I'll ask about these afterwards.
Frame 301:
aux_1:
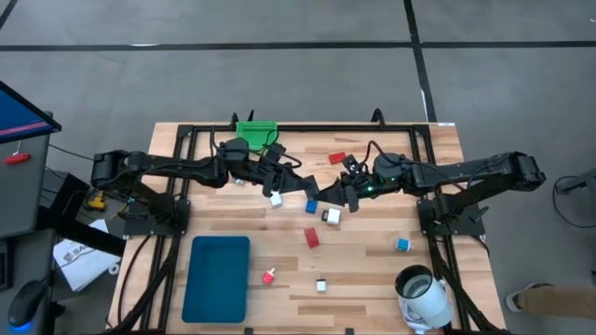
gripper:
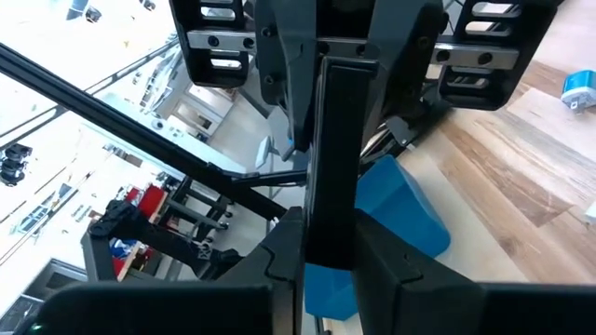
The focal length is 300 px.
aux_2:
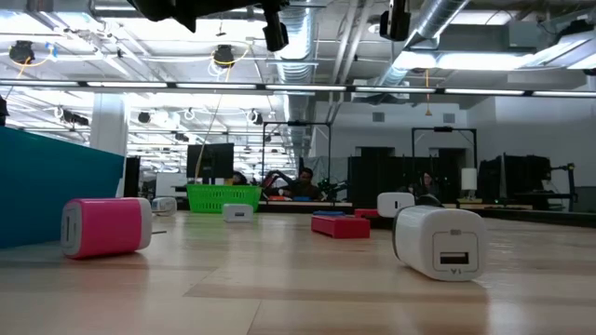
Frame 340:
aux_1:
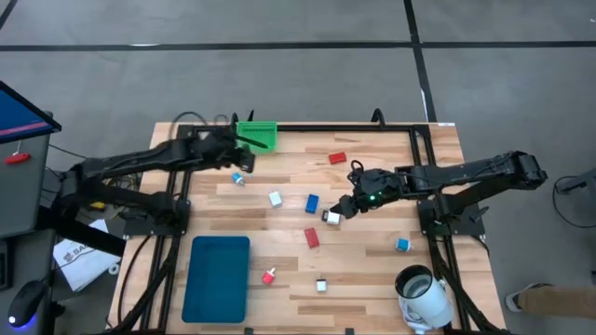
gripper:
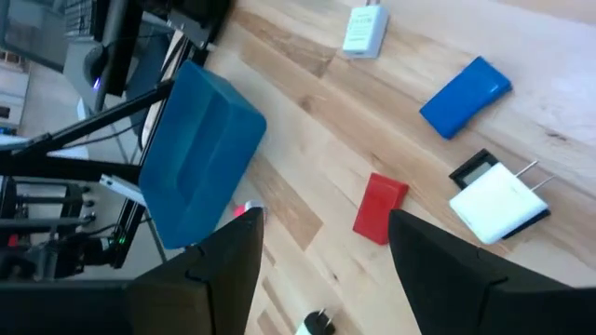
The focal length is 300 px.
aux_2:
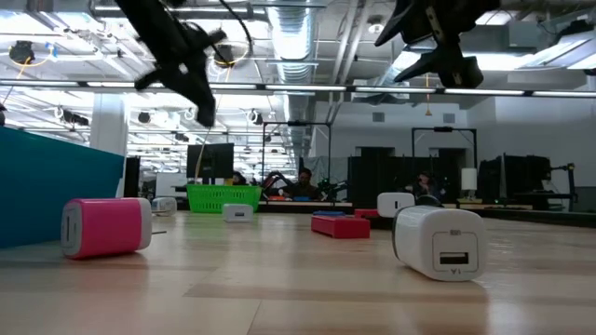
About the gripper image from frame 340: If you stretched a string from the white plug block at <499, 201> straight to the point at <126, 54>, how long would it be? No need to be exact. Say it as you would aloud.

Thirty-seven inches

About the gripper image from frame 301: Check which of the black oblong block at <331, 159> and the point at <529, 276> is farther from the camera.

The point at <529, 276>

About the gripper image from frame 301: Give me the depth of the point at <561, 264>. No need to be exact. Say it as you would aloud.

Twelve inches

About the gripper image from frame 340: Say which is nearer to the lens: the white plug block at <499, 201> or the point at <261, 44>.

The white plug block at <499, 201>

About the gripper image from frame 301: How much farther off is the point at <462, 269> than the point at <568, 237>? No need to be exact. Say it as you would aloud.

Three inches

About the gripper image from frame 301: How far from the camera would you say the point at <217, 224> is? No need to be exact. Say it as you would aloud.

One hundred sixty-five inches

